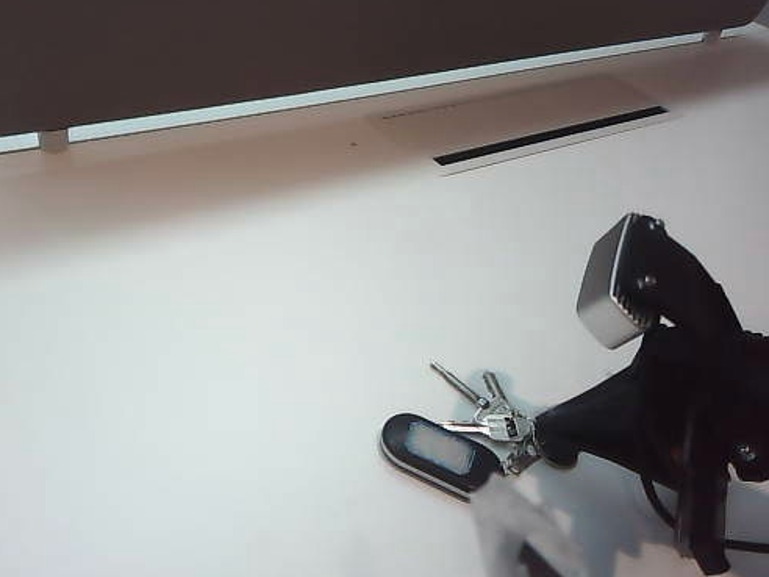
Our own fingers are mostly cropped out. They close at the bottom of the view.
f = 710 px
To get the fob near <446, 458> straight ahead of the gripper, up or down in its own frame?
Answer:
You'd move down.
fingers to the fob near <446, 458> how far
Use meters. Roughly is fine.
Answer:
The fob near <446, 458> is 0.32 m away.
